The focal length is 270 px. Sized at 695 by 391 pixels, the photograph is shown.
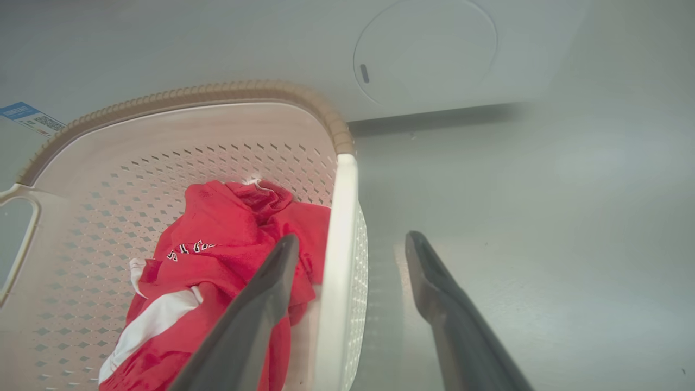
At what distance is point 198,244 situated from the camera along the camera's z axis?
216 millimetres

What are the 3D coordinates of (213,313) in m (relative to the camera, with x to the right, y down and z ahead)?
(-0.085, 0.060, 0.165)

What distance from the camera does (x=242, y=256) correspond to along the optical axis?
213 millimetres

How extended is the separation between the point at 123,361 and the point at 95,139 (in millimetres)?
167

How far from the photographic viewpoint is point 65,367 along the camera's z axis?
0.661 feet

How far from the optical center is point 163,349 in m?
0.158

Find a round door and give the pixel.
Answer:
[424, 49]

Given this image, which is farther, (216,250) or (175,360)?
(216,250)

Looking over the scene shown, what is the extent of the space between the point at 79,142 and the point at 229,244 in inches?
5.50

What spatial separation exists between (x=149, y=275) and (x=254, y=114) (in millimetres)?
179

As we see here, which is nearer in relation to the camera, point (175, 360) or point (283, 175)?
point (175, 360)

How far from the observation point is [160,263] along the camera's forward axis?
253mm

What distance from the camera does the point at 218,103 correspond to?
6.99 inches

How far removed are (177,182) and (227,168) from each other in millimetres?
60

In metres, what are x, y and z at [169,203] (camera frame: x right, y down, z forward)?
(-0.183, -0.014, 0.269)

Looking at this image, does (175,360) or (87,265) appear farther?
(87,265)

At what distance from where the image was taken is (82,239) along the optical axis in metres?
0.228

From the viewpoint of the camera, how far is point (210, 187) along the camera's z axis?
234 mm
